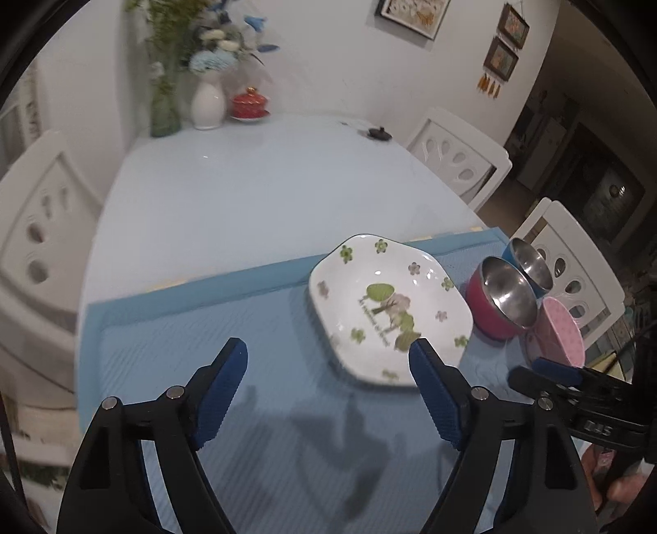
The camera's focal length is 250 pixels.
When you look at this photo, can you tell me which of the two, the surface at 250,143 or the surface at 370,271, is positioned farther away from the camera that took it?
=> The surface at 250,143
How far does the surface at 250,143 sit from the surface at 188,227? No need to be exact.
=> 297 millimetres
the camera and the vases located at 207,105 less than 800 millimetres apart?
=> Yes
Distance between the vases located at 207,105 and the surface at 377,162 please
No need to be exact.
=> 445 millimetres
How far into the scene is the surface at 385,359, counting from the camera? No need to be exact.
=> 232 millimetres
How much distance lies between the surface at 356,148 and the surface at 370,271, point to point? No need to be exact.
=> 428 millimetres
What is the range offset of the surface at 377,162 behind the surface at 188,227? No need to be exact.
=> 248 millimetres
